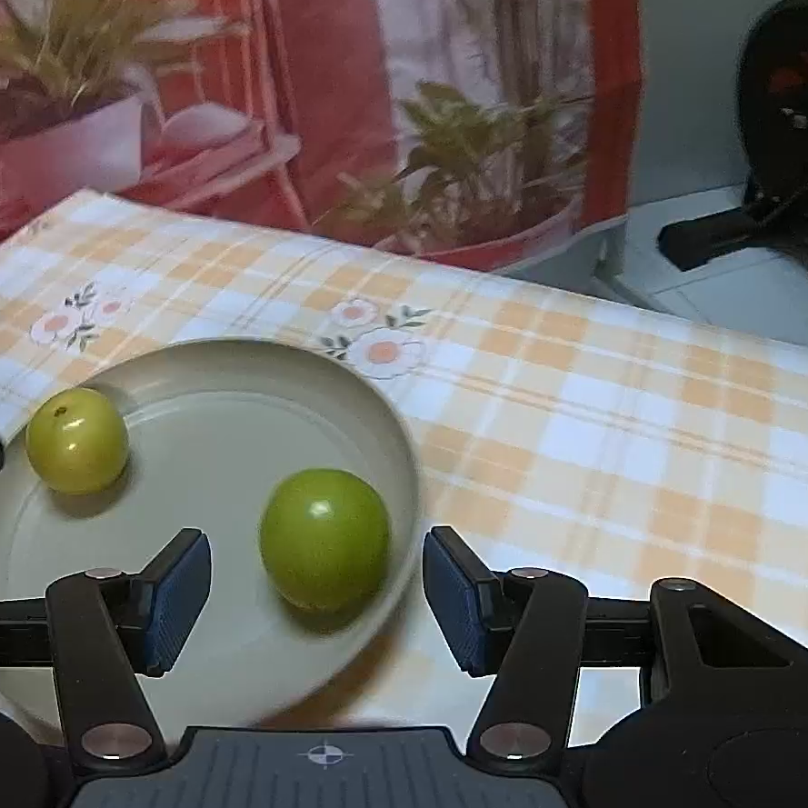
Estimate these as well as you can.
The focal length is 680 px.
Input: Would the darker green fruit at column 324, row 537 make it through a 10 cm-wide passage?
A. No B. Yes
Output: B
